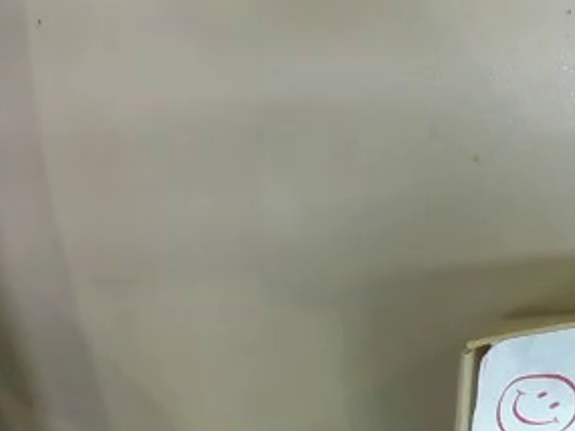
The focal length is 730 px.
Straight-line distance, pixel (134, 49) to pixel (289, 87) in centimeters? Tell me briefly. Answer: They're about 3.2 cm apart.
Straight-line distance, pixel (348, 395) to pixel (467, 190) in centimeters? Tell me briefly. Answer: They're about 5.0 cm apart.
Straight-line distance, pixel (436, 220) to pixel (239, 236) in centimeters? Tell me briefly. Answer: They're about 3.9 cm apart.
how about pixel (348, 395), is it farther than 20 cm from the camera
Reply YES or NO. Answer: NO.
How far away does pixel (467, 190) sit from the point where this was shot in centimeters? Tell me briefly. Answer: It's 13.7 cm away.
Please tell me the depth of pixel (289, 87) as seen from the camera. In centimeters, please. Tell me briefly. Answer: Somewhere near 13.7 cm.
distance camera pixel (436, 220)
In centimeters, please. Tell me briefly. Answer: Somewhere near 13.9 cm.
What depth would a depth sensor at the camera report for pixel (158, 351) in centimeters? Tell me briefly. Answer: About 15.3 cm from the camera.
